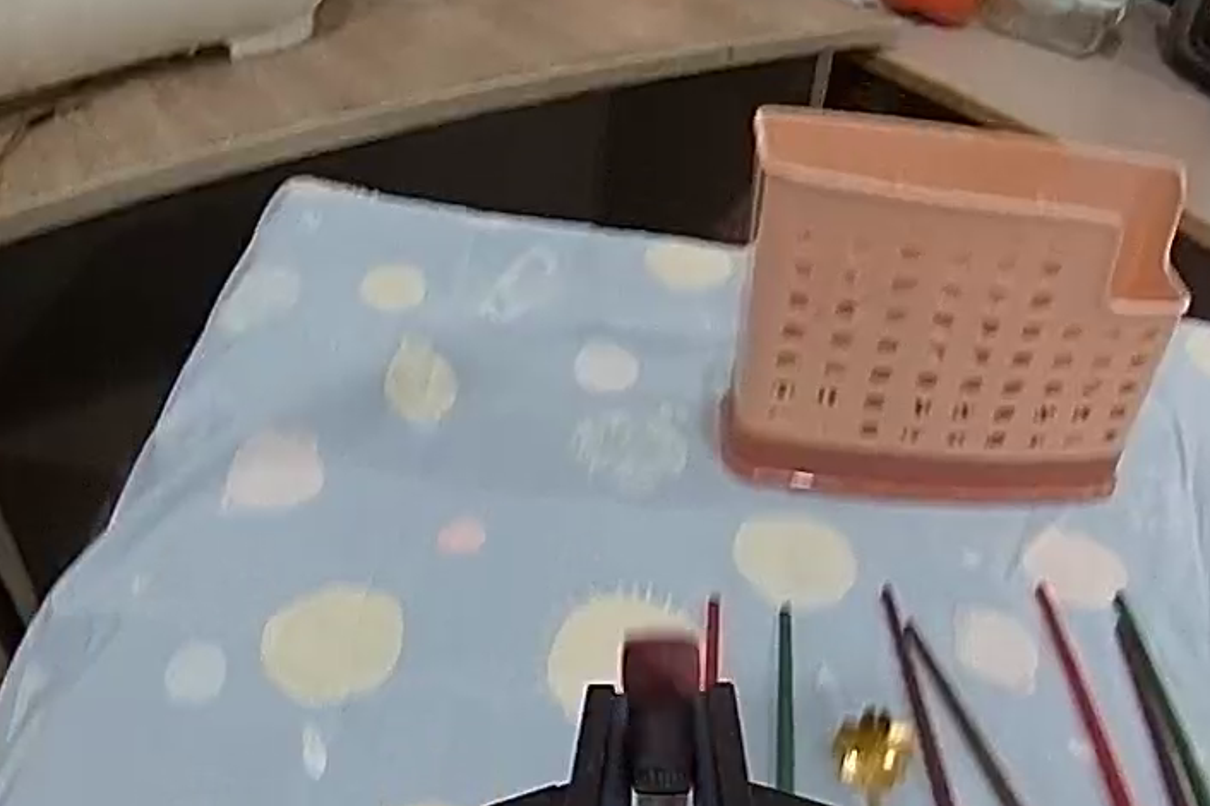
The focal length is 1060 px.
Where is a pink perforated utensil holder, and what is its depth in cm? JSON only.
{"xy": [958, 306], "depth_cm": 39.4}
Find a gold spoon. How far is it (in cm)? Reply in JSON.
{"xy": [873, 746], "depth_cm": 34.1}
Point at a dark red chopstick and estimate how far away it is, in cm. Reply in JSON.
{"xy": [1120, 799], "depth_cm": 33.2}
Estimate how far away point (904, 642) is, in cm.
38.5
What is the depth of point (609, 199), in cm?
118.7
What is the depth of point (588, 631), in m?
0.38
